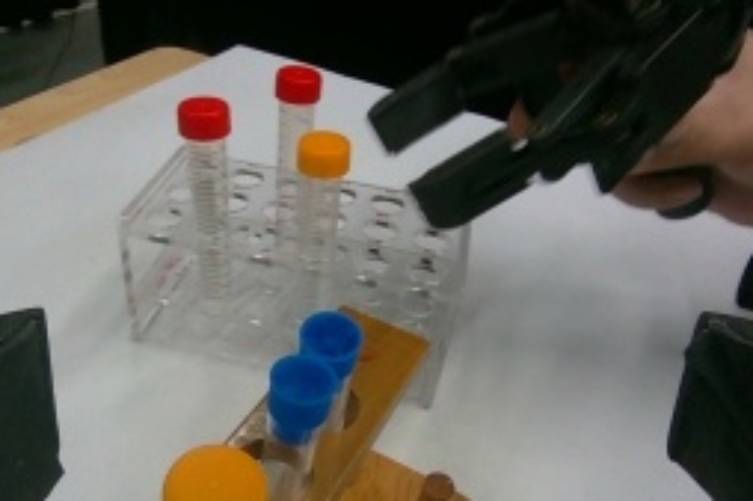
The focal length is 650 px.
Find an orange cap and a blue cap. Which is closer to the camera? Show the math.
Orange cap: pixel (217, 481), depth ≈ 12.7 cm
Blue cap: pixel (300, 377), depth ≈ 15.5 cm
Comparison: 12.7 < 15.5
Answer: orange cap
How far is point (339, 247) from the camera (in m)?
0.29
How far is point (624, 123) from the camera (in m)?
0.21
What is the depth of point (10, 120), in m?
0.55
